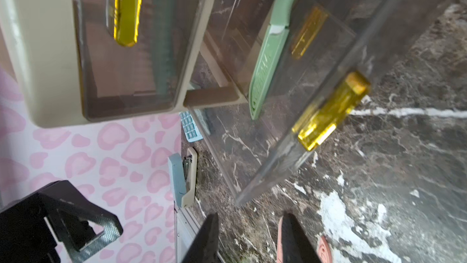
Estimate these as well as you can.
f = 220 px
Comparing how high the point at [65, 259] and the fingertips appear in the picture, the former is lower.
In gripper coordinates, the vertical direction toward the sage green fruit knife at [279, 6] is up.
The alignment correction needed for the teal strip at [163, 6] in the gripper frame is 0.051 m to the left and 0.076 m up.
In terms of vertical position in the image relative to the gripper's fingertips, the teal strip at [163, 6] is further up.
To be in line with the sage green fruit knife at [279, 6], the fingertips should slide 0.023 m to the right.
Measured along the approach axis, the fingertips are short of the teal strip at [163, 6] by 0.078 m.
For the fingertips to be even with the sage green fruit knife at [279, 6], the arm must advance 0.125 m.
